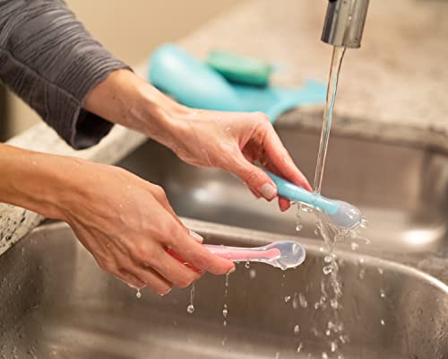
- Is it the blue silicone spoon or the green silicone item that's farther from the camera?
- It would be the green silicone item.
